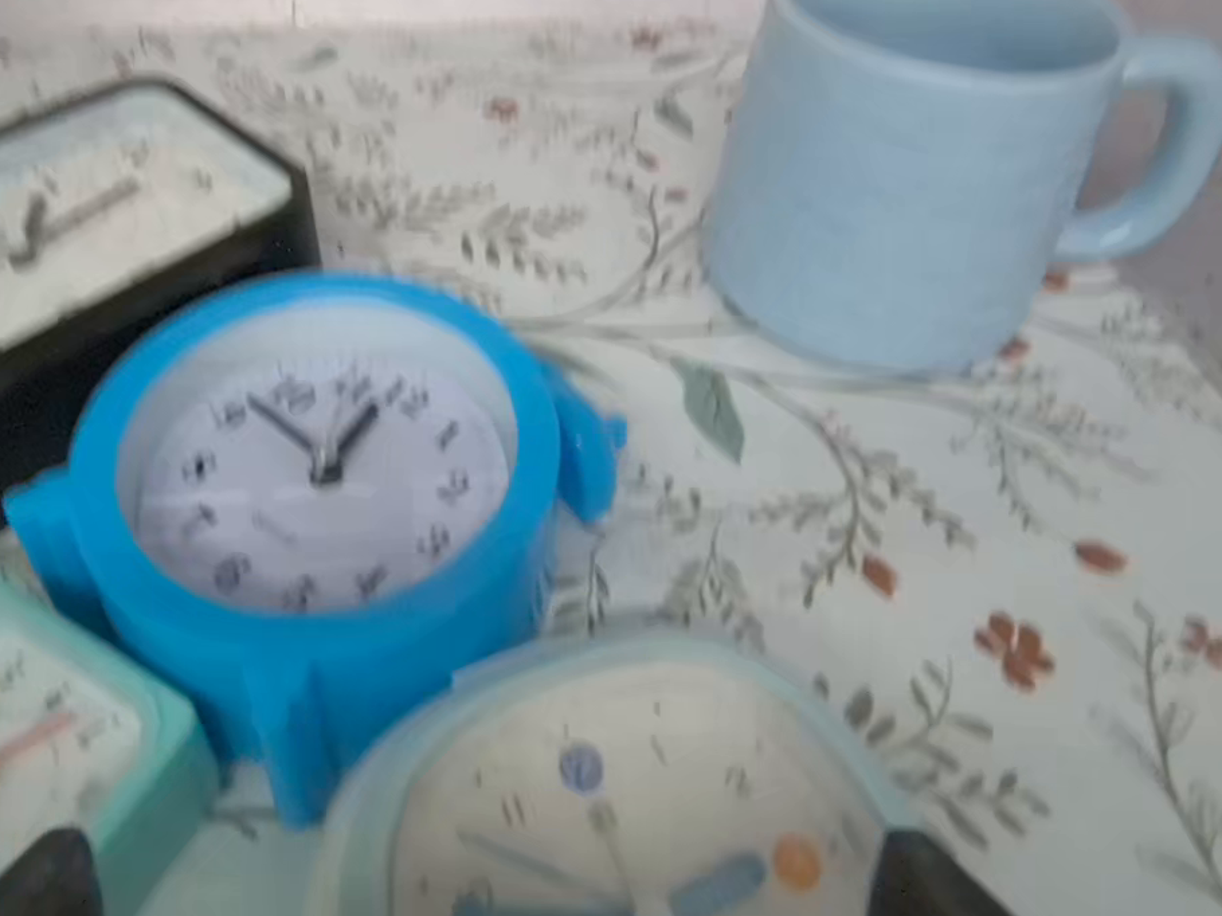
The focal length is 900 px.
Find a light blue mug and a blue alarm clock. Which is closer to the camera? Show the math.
Light blue mug: at (869, 214), depth: about 23.6 cm
Blue alarm clock: at (332, 449), depth: about 20.9 cm
Comparison: 20.9 < 23.6
Answer: blue alarm clock
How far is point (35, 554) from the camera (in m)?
0.186
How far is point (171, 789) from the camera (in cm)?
16.2
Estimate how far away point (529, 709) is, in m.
0.161
